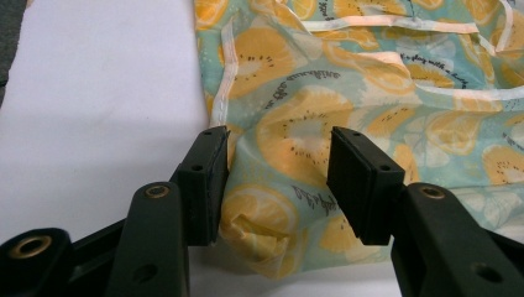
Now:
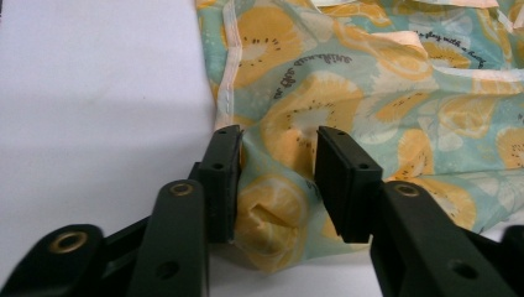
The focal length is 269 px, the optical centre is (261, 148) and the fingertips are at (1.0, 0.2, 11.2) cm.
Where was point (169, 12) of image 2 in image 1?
[172, 38]
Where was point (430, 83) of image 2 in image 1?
[413, 98]
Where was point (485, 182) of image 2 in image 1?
[471, 198]
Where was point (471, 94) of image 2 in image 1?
[454, 111]
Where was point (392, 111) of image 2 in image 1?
[382, 127]
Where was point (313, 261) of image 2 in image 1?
[308, 274]
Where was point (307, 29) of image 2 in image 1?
[298, 48]
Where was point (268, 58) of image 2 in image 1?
[262, 74]
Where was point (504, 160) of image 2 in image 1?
[490, 176]
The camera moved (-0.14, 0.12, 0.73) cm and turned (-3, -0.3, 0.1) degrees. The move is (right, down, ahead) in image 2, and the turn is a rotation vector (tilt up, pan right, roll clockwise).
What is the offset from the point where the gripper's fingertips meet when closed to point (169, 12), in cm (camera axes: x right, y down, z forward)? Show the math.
Same point in image 1: (172, 38)
Lens distortion: small, but the parallax is too slight for a reliable depth
Depth by eye ≈ 14.0 cm
Right of the camera = (x - centre x) · depth / focal length = (169 - 261) · 14.0 / 269 = -4.8 cm
Down from the camera = (y - centre y) · depth / focal length = (12 - 148) · 14.0 / 269 = -7.1 cm
From the fingertips = (right, down, depth) - fingertips = (-4.8, -7.1, 14.0) - (1.0, 0.2, 11.2) = (-5.8, -7.3, 2.8) cm
Would the fingertips close on that exact spot? no
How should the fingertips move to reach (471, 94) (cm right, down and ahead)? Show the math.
Same point in image 1: (454, 111)
Lens distortion: small
With the camera's turn undone = (454, 111) rotated by (3, 0.3, -0.1) degrees = (458, 96)
Shift in x = 458 - 471 = -13 px
Pixels from centre = 458 - 261 = 197 px
Depth = (focal length · move right - pixels from centre · move ahead) / shift = (269 · (-0.14) - 197 · 0.73) / (-13) = (-37.66 - 143.81) / (-13) = -181.47 / (-13) = 14.0 cm
Right of the camera = (x - centre x) · depth / focal length = (471 - 261) · 14.0 / 269 = 10.9 cm
Down from the camera = (y - centre y) · depth / focal length = (94 - 148) · 14.0 / 269 = -2.8 cm
From the fingertips = (right, down, depth) - fingertips = (10.9, -2.8, 14.0) - (1.0, 0.2, 11.2) = (9.9, -3.0, 2.8) cm
Would the fingertips close on that exact spot? no
